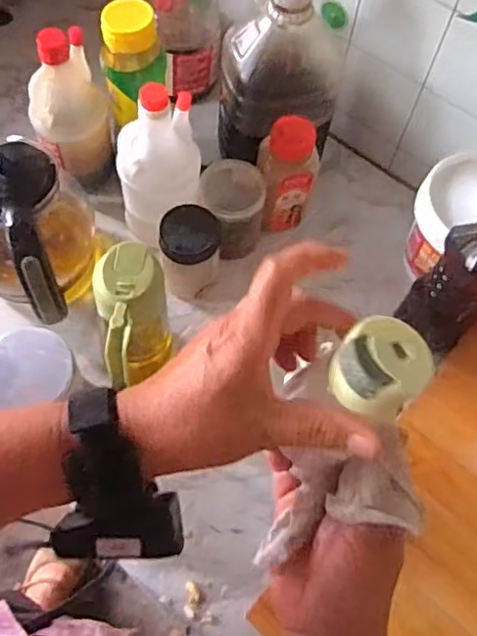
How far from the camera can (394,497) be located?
375mm

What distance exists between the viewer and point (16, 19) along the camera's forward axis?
939 mm

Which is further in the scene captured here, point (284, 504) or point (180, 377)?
point (284, 504)

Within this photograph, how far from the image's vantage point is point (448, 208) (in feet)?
2.221

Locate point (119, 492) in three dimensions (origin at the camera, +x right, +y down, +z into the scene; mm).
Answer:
(-67, 96, 361)

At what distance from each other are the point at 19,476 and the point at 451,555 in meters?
0.457

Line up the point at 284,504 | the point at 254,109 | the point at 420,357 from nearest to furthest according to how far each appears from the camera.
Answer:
the point at 420,357, the point at 284,504, the point at 254,109

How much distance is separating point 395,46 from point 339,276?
269 millimetres

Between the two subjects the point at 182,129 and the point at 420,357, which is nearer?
the point at 420,357

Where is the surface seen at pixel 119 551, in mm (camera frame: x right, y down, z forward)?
(-66, 127, 362)

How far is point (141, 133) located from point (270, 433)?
0.374 m

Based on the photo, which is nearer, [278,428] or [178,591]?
[278,428]

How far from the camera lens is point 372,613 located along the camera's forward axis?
1.243 feet

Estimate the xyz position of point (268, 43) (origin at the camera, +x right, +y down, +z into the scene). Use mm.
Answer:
(32, -281, 631)

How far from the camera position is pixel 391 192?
83.1cm

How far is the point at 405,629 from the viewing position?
1.981 feet

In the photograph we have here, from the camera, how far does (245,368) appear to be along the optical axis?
328 mm

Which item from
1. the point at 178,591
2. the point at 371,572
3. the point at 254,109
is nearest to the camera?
the point at 371,572

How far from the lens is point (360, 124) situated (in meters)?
0.818

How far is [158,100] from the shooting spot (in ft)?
1.882

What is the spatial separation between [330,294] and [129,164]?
283 mm

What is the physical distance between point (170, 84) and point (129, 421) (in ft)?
2.013

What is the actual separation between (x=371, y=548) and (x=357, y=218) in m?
0.518
